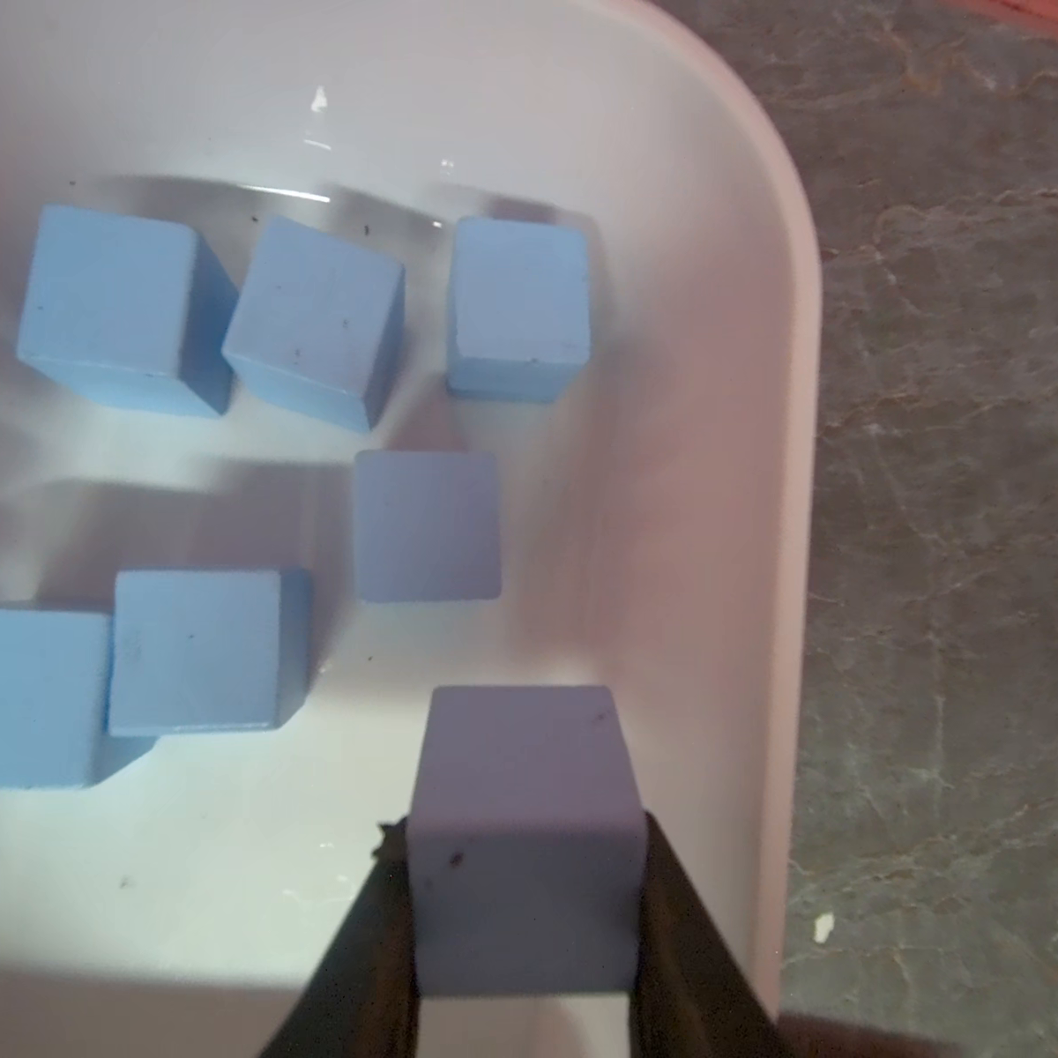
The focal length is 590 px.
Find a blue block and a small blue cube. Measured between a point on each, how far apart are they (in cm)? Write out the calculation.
Blue block: pixel (128, 295), depth ~ 11.6 cm
Small blue cube: pixel (521, 266), depth ~ 13.1 cm
Gap in the image plane ~ 7.8 cm
Depth gap = 13.1 - 11.6 = 1.5 cm
Distance = sqrt(gap in the image plane**2 + depth gap**2) = sqrt(7.8**2 + 1.5**2) = 7.9 cm
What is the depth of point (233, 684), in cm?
11.2
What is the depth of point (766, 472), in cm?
10.4
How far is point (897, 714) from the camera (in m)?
0.17
